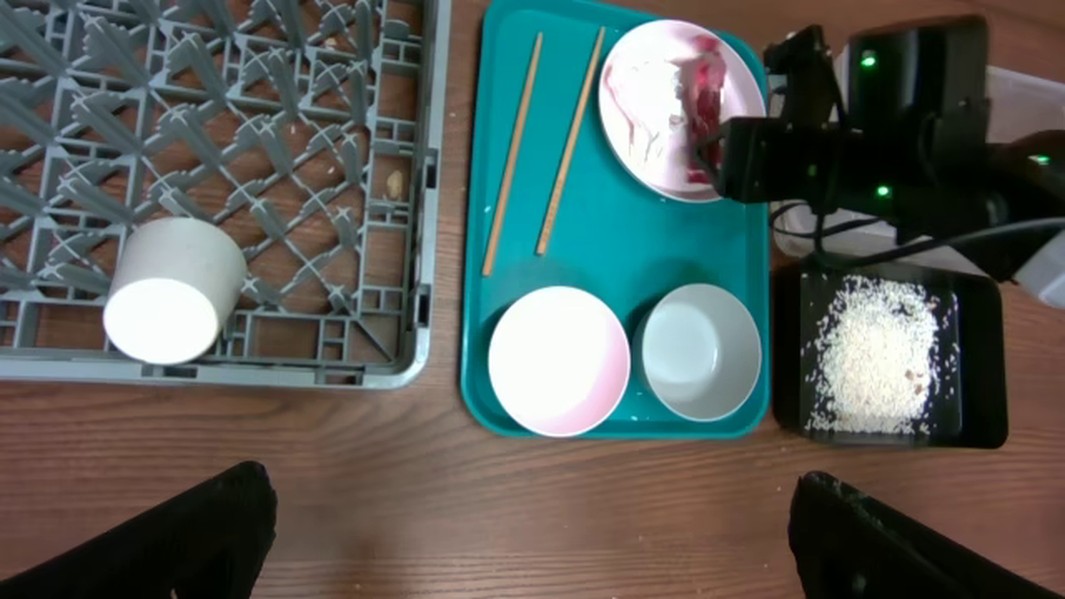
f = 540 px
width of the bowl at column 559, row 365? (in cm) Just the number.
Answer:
12.0
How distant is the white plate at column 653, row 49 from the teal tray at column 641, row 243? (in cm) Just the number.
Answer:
19.2
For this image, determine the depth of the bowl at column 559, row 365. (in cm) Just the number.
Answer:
46.3
